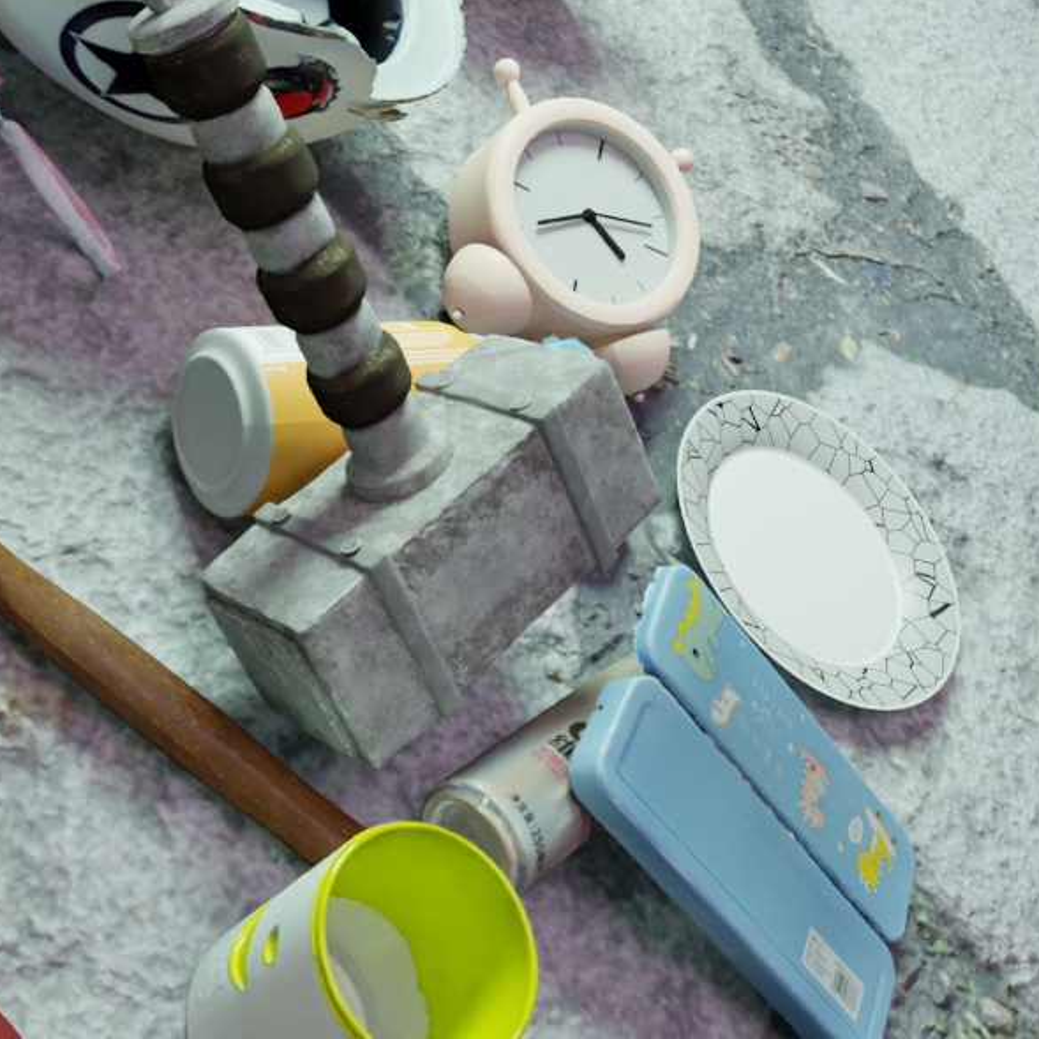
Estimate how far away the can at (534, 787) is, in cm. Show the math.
Edge pixels: (424, 821), (640, 665)
Physical size ≈ 11.2 cm
Apparent size = √((640 − 424)² + (821 − 665)²) = 266 px
Focal length ≈ 1620 px
Distance from the camera = focal length × physical size ÷ apparent size = 1620 × 11.2 ÷ 266 = 68.2 cm
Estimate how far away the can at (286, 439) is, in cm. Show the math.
Edge pixels: (211, 514), (444, 322)
Physical size ≈ 13.2 cm
Apparent size = √((444 − 211)² + (514 − 322)²) = 302 px
Distance from the camera = focal length × physical size ÷ apparent size = 1620 × 13.2 ÷ 302 = 70.8 cm
